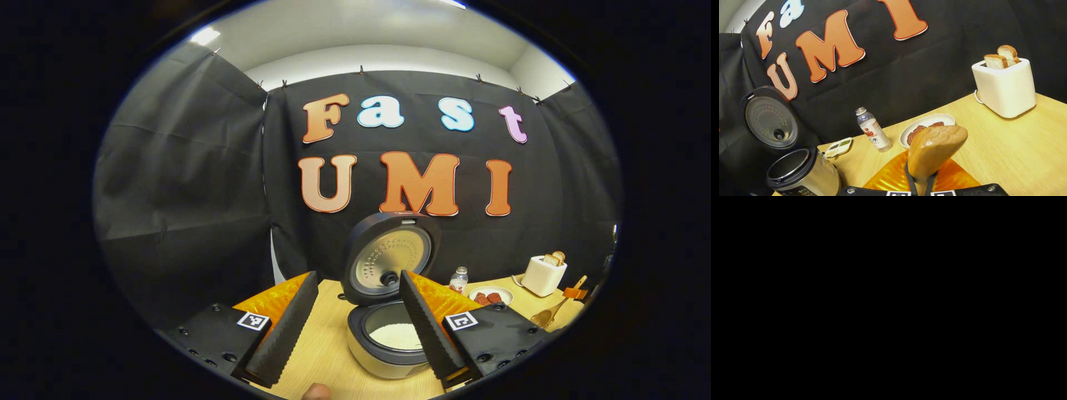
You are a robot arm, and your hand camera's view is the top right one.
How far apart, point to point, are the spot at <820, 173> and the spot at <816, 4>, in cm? It's about 86.1 cm.
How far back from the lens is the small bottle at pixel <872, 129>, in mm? That's 500 mm.
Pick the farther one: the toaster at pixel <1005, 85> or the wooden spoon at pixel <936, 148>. The toaster, by depth.
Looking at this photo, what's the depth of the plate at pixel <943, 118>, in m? Looks like 0.516 m.
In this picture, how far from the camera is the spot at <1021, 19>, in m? Depth: 0.440 m.
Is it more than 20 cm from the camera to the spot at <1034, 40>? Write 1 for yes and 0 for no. 1
